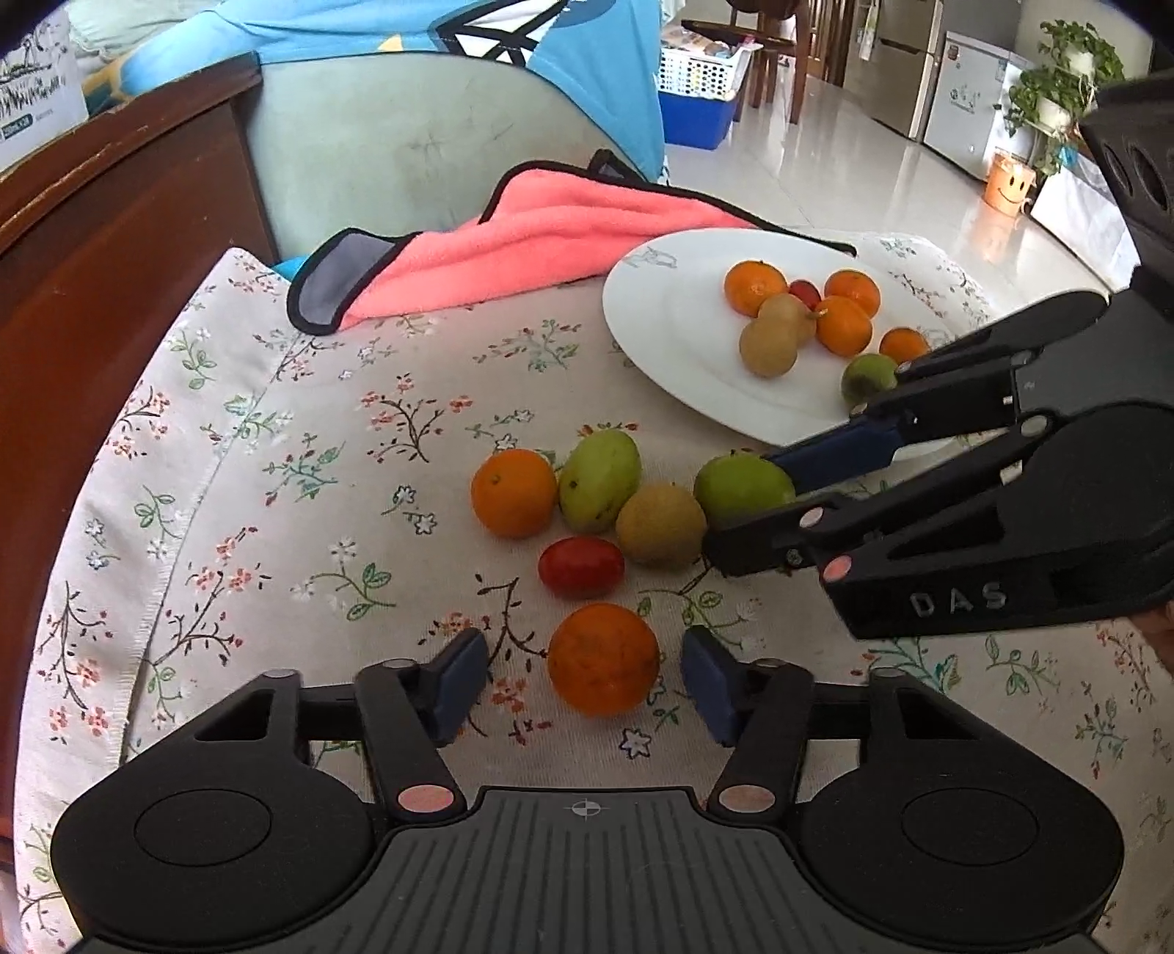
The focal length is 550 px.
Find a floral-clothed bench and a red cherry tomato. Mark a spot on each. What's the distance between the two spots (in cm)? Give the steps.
Floral-clothed bench: pixel (309, 470), depth ≈ 21.2 cm
Red cherry tomato: pixel (580, 566), depth ≈ 17.0 cm
Gap in the image plane ≈ 12.1 cm
Depth gap = 21.2 - 17.0 = 4.2 cm
Total distance = sqrt(gap in the image plane^2 + depth gap^2) = sqrt(12.1^2 + 4.2^2) = 12.8 cm
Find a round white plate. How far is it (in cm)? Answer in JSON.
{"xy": [683, 346], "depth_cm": 25.0}
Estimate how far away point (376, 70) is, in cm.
26.8
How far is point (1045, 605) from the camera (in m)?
0.072
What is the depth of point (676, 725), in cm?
15.3
